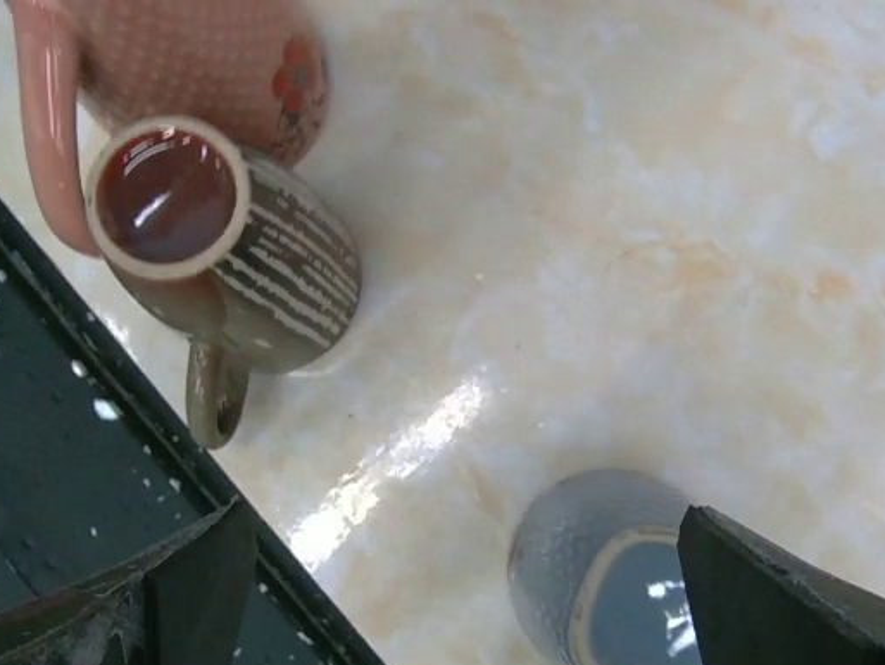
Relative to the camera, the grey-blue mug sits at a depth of 6.9 inches.
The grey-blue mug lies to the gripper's right.
